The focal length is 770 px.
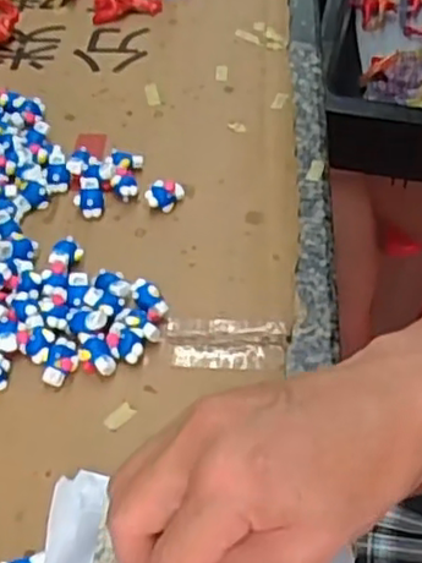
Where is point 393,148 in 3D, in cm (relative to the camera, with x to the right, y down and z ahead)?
(14.0, -10.1, 58.3)

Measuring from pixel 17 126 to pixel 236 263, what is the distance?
0.165m

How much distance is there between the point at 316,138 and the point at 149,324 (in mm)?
179

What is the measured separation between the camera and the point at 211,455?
0.238m

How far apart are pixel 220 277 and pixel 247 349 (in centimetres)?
4.9

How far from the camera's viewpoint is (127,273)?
412 millimetres

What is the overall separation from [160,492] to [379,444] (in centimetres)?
7.3

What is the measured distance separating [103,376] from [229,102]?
0.214 m

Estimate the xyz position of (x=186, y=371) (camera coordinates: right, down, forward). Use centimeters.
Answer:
(-1.1, 4.4, 37.6)

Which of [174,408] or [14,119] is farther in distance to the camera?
[14,119]

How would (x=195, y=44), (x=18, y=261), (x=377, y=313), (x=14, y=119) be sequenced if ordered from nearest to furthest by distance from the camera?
(x=18, y=261) < (x=14, y=119) < (x=195, y=44) < (x=377, y=313)

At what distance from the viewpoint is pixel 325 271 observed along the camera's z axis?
41.9 cm

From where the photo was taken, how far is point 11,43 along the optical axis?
542mm

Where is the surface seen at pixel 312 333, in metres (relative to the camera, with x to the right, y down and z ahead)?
(0.053, 0.027, 0.393)

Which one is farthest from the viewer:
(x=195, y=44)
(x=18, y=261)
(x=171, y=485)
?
(x=195, y=44)

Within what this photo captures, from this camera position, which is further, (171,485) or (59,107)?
(59,107)

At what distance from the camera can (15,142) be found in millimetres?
466

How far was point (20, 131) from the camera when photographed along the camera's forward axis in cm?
47.2

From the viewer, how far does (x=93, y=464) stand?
1.139 feet

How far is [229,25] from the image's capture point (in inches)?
21.67

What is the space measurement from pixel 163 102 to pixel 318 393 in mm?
297

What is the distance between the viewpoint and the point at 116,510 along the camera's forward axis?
257 mm

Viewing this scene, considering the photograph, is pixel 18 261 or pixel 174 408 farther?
pixel 18 261
